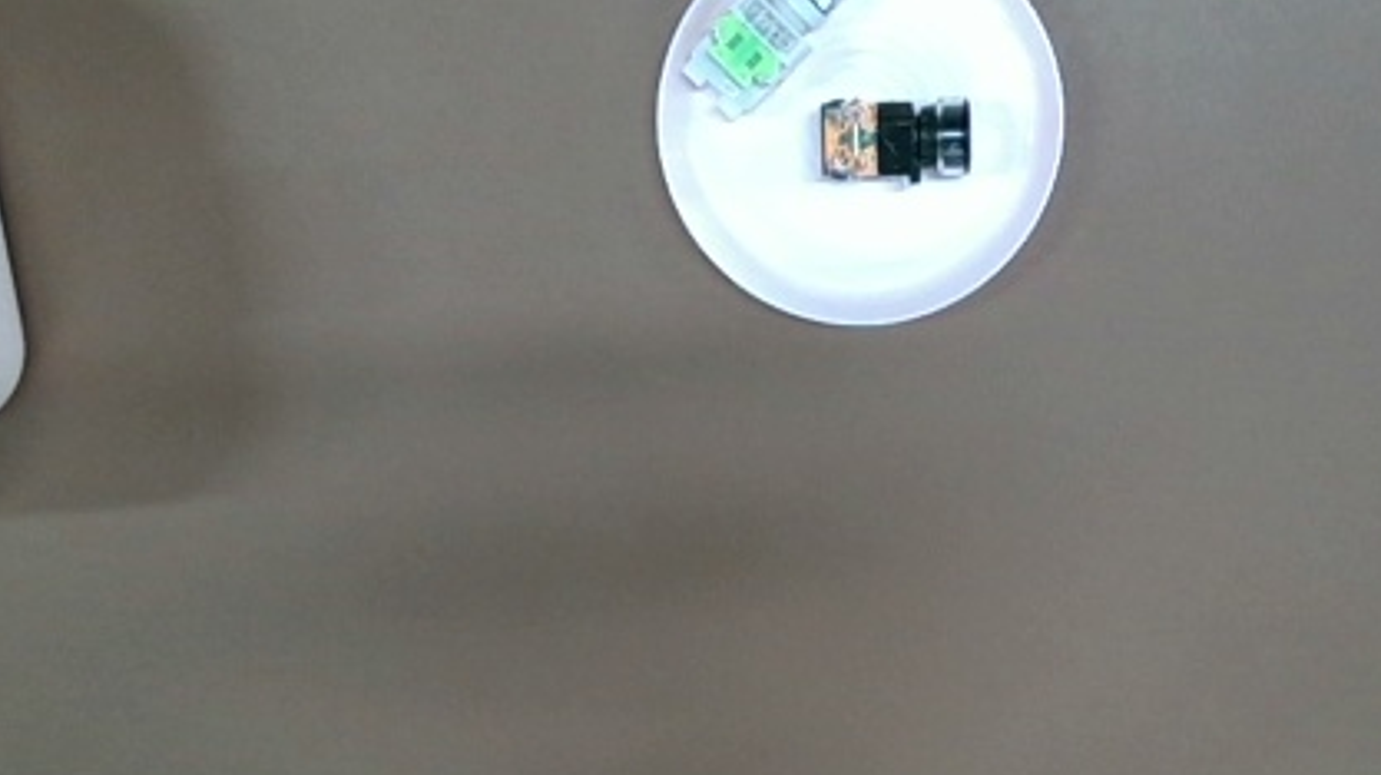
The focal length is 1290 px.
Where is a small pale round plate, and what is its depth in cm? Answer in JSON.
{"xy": [932, 21], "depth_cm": 58.7}
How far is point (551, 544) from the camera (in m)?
0.642
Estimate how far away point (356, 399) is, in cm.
63.3
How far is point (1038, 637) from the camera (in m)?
0.639
